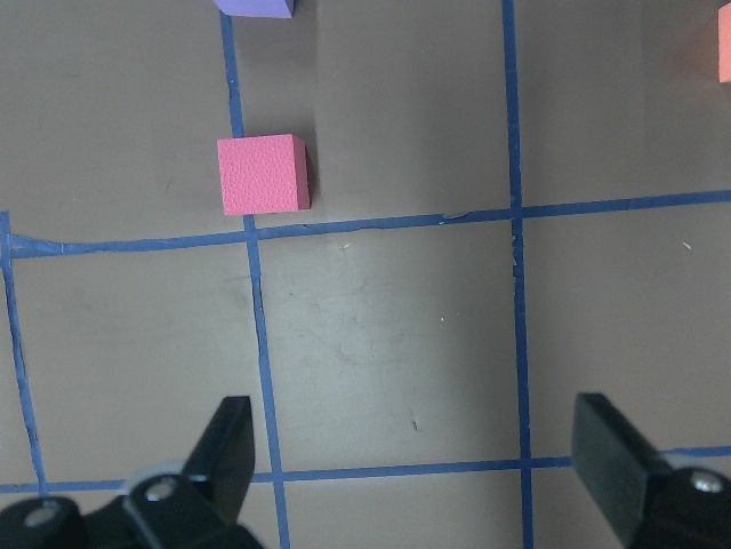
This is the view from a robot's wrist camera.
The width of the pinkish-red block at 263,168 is 7.1 cm.
